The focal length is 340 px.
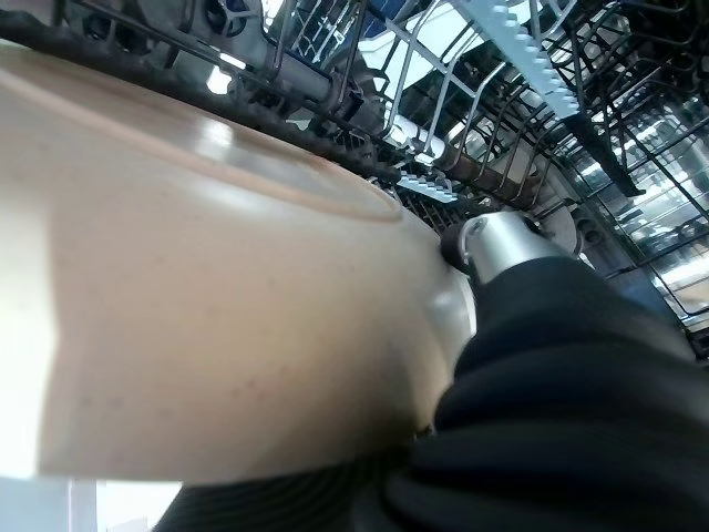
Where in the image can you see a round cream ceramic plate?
(211,299)

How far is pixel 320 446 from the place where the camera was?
0.062 metres

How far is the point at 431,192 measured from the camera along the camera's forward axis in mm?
229

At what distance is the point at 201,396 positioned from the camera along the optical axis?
5.6 centimetres

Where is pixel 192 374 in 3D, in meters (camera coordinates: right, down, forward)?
(-0.026, 0.017, 0.056)

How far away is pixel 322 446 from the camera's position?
2.44 inches

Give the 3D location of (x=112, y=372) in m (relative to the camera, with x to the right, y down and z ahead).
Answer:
(-0.036, 0.016, 0.053)

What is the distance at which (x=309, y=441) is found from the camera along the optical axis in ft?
0.201

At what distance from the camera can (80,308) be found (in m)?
0.053

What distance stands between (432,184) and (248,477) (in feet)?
0.697

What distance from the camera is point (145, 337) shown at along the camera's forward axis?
0.055 m

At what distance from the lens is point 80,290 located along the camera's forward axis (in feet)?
0.177
